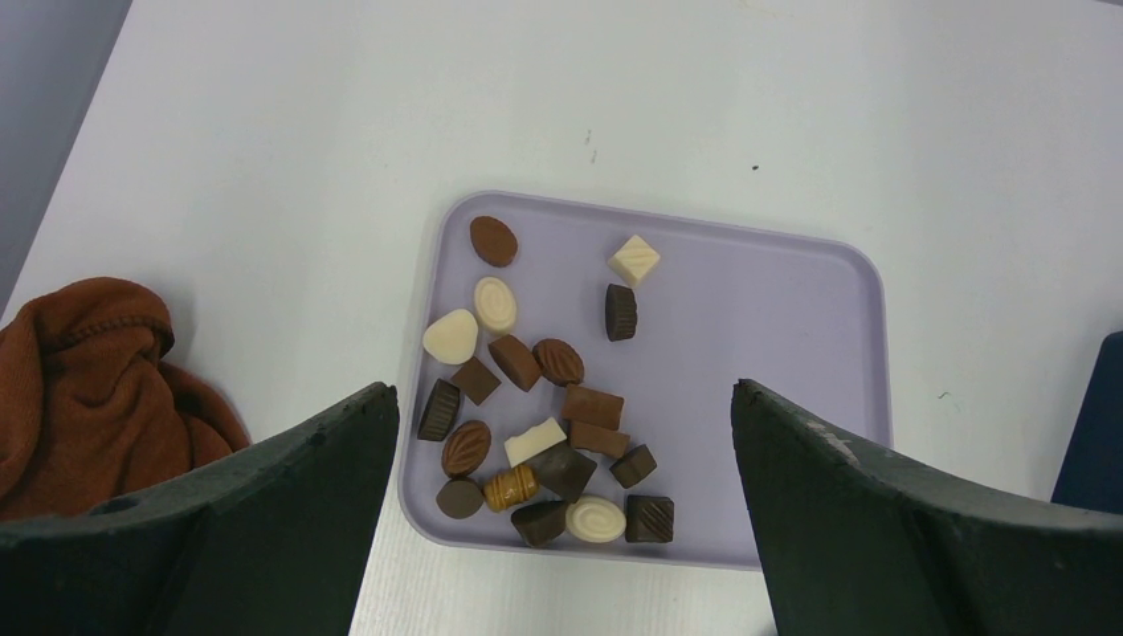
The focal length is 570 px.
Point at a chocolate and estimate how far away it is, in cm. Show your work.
Position in the image: (559, 361)
Endpoints: (548, 338), (570, 384)
Size in pixels = √((570 - 548)² + (384 - 338)²) = 51 px
Real size ≈ 3.1 cm
Distance = focal length × real size / size in pixels = 570 × 3.1 / 51 = 34.6 cm
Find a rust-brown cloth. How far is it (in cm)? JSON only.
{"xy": [114, 420], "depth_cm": 27.8}
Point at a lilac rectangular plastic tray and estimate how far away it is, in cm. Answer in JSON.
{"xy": [762, 304], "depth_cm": 39.3}
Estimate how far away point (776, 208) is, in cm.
41.7
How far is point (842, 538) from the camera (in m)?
0.089
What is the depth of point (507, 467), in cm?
33.9
